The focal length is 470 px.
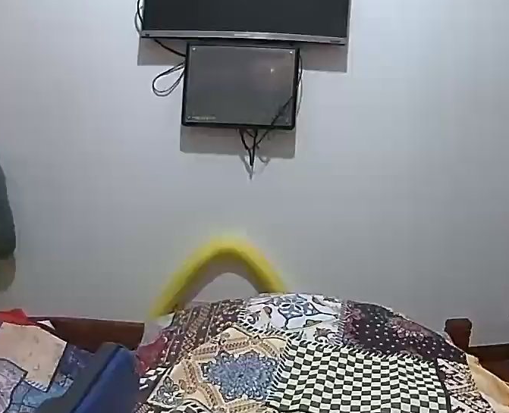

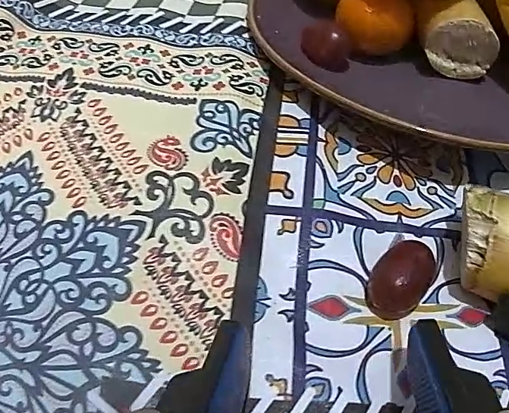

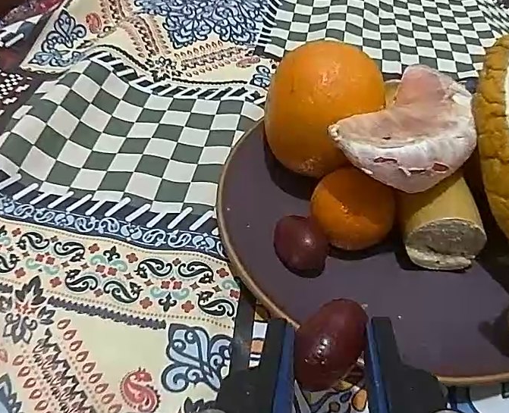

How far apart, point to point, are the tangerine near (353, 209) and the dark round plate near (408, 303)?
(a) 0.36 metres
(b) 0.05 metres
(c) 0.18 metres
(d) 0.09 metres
(b)
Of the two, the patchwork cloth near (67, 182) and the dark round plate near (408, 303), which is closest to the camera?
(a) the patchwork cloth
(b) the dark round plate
(b)
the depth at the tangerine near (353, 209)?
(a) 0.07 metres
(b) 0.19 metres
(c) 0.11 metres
(b)
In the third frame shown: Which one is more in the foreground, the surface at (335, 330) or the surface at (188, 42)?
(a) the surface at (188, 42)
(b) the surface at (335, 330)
(b)
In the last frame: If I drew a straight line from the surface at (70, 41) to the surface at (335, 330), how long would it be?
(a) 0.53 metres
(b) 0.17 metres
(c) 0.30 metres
(c)
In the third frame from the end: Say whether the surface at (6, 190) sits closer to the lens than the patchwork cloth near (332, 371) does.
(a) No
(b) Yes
(a)
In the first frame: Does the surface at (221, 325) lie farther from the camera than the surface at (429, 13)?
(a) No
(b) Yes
(a)
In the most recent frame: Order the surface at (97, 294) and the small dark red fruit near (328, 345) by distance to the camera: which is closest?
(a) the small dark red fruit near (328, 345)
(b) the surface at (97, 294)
(a)
